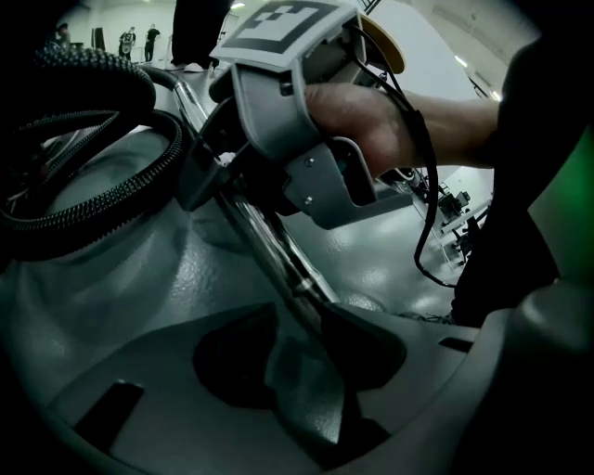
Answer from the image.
Looking at this photo, is the spot at pixel x=404, y=301 farther from the camera than the spot at pixel x=426, y=250?
[A] Yes [B] No
B
Depth check: which is nearer the camera, the spot at pixel x=410, y=307 or the spot at pixel x=418, y=286?
[A] the spot at pixel x=410, y=307 [B] the spot at pixel x=418, y=286
A
Let me know the depth of the spot at pixel x=373, y=294.
[A] 23.9 centimeters [B] 50.0 centimeters [C] 11.4 centimeters
A
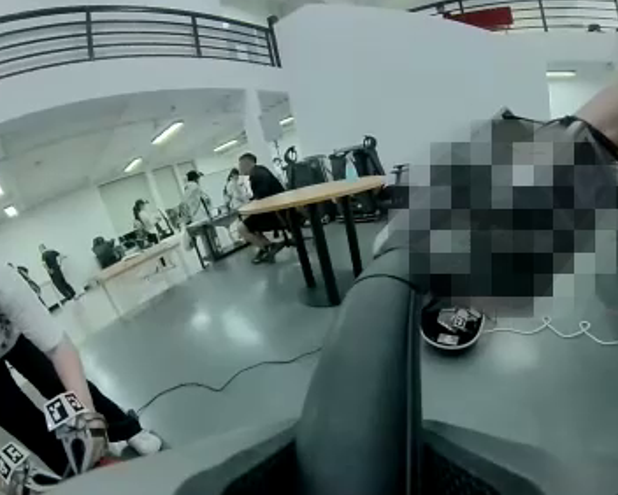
Looking at this photo, is the spot at pixel x=304, y=150 farther from the camera than the spot at pixel x=473, y=376?
[A] Yes [B] No
A
Depth check: which is nearer the camera, the spot at pixel x=448, y=385 or the spot at pixel x=285, y=392?
[A] the spot at pixel x=448, y=385 [B] the spot at pixel x=285, y=392
A
Let me know the depth of the spot at pixel x=185, y=276.
[A] 1001.1 centimeters [B] 592.2 centimeters [C] 350.4 centimeters [D] 1692.3 centimeters
C
